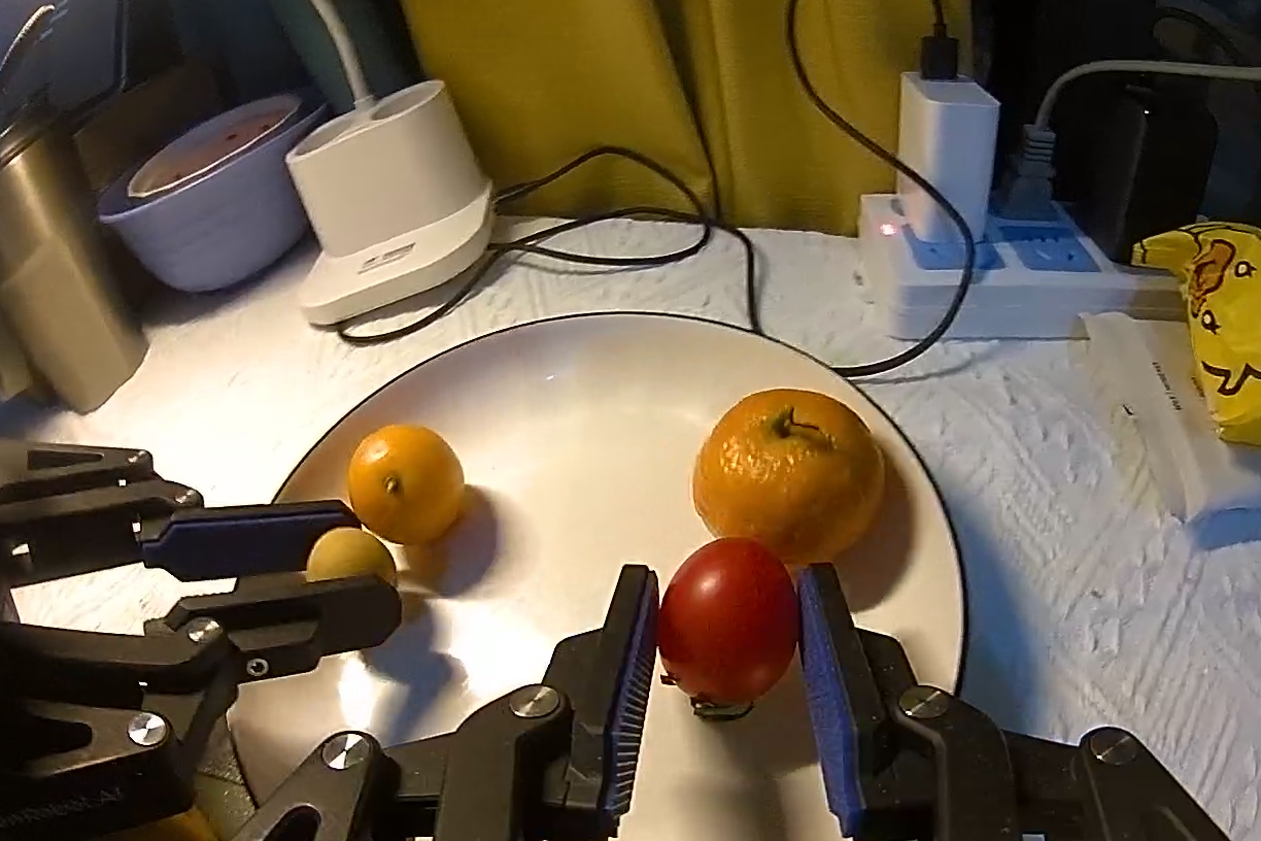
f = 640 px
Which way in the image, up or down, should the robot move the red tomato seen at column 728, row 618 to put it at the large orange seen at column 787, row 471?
up
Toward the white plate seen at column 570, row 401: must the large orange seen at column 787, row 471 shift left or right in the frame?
left
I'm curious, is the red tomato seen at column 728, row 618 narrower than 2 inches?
Yes
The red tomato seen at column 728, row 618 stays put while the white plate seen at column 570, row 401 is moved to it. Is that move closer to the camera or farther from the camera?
closer
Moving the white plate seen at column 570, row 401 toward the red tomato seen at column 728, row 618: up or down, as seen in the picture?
down
